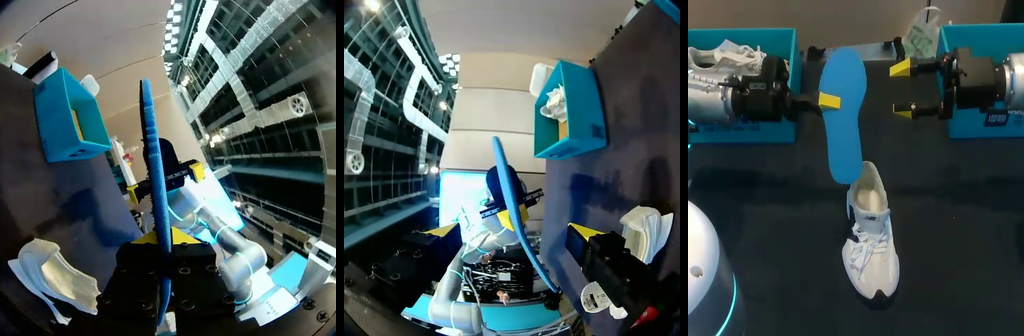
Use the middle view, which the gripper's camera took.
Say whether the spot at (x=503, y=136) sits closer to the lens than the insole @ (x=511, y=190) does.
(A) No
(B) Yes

(A)

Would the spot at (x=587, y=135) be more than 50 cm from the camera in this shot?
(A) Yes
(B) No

(B)

